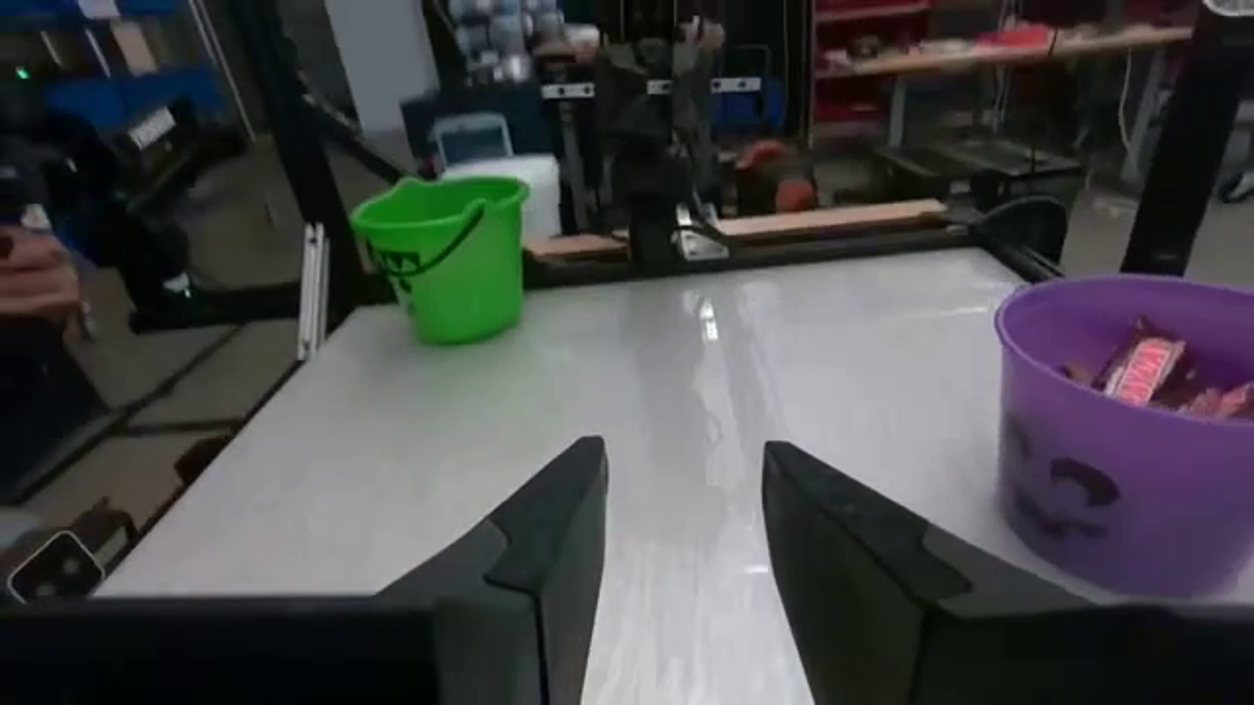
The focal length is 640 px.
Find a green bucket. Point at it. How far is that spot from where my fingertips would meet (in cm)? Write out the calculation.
Where the fingertips would meet: at (692, 464), depth ≈ 10.9 cm
Green bucket: at (437, 228), depth ≈ 53.6 cm
Forward = object depth - fingertip depth = 53.6 - 10.9 = 42.7 cm
Right of the fingertips ≈ -17.3 cm
Down from the fingertips ≈ -12.6 cm
Straight-line distance = √(forward² + right² + down²) = √(42.7² + (-17.3)² + (-12.6)²) = 47.8 cm
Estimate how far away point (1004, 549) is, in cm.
34.3
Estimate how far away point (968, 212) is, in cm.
73.7
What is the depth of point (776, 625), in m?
0.318
